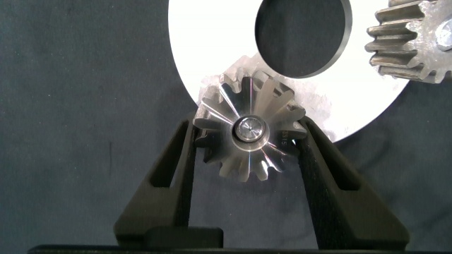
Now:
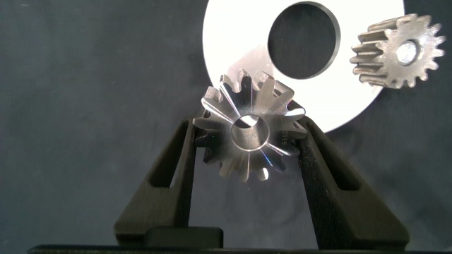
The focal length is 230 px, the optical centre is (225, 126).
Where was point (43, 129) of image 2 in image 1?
out of view
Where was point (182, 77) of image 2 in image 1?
[140, 86]
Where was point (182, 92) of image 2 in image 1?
[142, 104]
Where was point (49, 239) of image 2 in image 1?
out of view
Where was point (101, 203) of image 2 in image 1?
[58, 238]
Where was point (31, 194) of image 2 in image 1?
out of view
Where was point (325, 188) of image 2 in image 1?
on the gripper
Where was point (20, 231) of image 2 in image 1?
out of view
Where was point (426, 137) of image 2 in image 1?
out of view
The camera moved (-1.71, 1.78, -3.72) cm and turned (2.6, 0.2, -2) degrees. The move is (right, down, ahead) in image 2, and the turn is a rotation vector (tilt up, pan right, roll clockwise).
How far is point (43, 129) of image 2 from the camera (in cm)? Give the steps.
In image 1: out of view, so can't triangulate
Depth by eye ≈ 17.9 cm
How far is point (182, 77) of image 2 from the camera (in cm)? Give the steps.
In image 1: (140, 86)
Lens distortion: small
Corrected for the turn = (140, 86) rotated by (-2.6, -0.2, 2) degrees = (141, 94)
Parallax in x = 141 - 182 = -41 px
Pixels from centre = 141 - 225 = -84 px
Depth = (focal length · move right - pixels from centre · move ahead) / parallax = (230 · (-1.71) - (-84) · (-3.72)) / (-41) = (-393.3 - 312.48) / (-41) = -705.78 / (-41) = 17.2 cm
